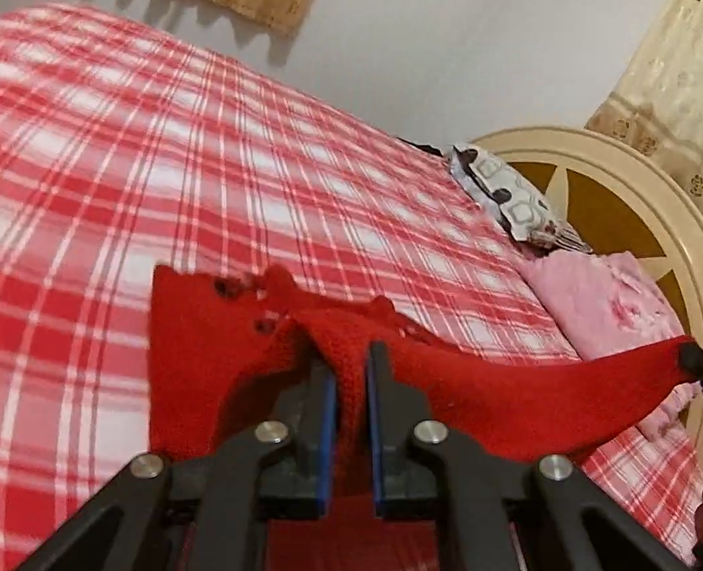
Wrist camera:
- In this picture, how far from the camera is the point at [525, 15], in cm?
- 177.2 centimetres or so.
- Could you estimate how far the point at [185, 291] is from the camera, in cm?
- It's 32.1 centimetres away.
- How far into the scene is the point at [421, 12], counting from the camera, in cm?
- Somewhere near 189.7 centimetres.
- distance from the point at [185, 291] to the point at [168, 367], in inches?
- 3.2 inches or so.
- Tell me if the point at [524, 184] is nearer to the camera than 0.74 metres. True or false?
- False.
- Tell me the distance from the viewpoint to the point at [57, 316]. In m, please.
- About 0.247 metres from the camera.
